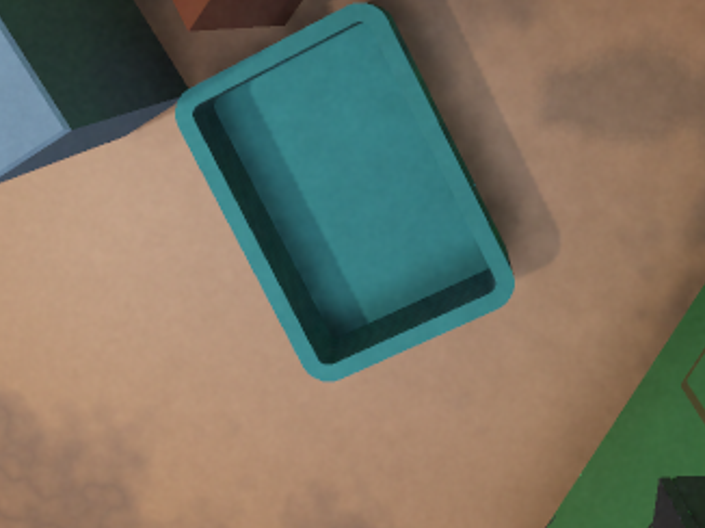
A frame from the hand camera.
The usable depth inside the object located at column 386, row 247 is 2.3 cm.
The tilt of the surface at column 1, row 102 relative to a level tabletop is 0°.
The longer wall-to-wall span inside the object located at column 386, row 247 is 6.7 cm.
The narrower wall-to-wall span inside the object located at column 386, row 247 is 4.4 cm.
